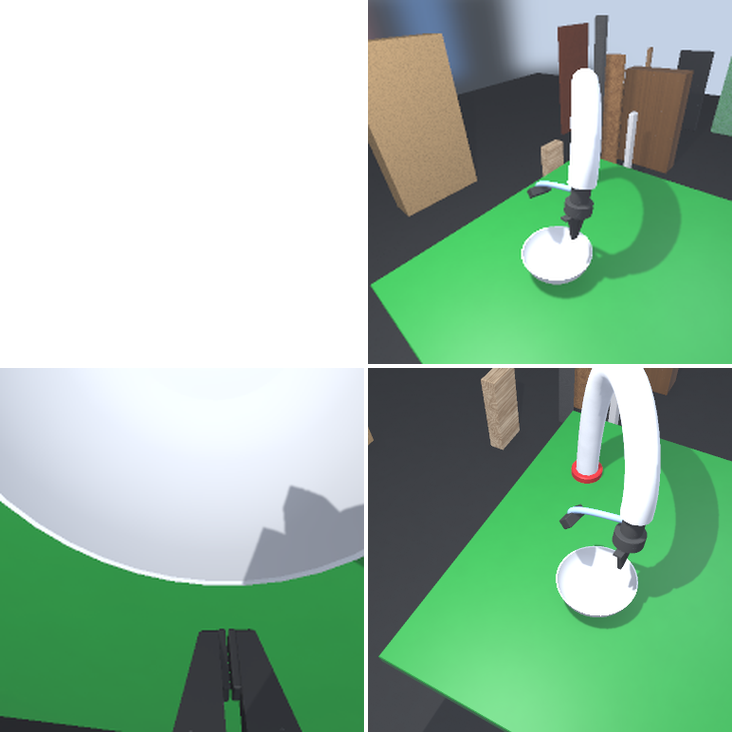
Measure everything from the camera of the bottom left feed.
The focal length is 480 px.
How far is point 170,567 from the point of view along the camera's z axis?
0.212m

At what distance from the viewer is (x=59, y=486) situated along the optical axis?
0.681ft

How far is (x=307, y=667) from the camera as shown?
1.224 ft

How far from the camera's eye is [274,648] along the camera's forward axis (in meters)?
0.361

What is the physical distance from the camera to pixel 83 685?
470 millimetres

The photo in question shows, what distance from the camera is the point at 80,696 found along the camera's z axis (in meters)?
0.491

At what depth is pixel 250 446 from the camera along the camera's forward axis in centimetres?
21.4

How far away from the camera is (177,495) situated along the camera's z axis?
222 millimetres
